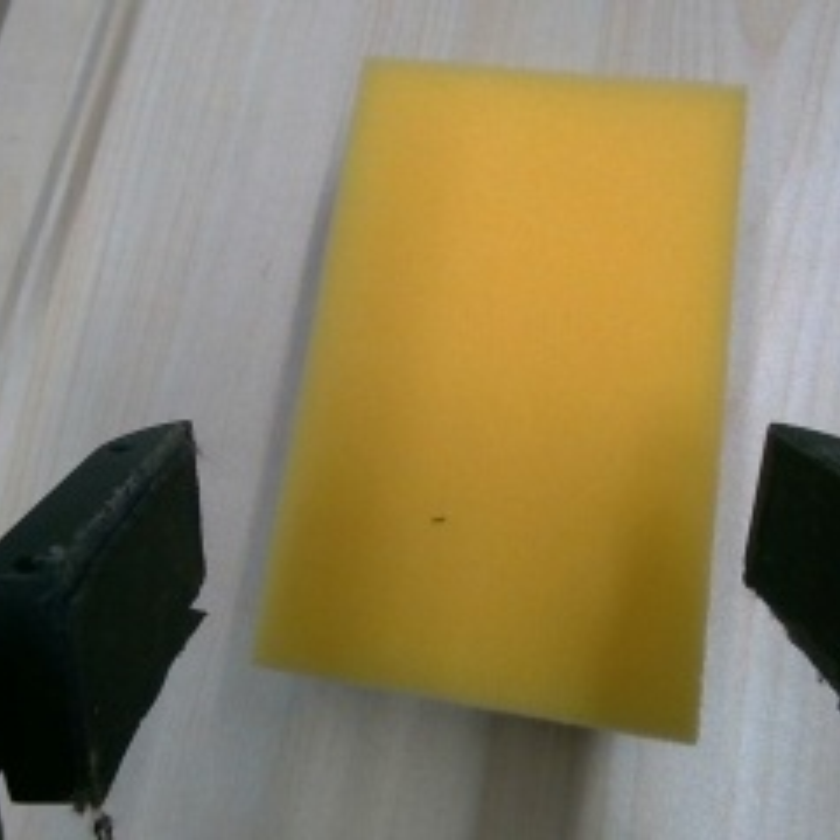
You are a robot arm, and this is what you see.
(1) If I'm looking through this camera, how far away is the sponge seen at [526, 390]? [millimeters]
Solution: 124
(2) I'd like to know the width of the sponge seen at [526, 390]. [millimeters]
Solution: 68
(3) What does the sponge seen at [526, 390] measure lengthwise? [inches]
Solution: 4.3
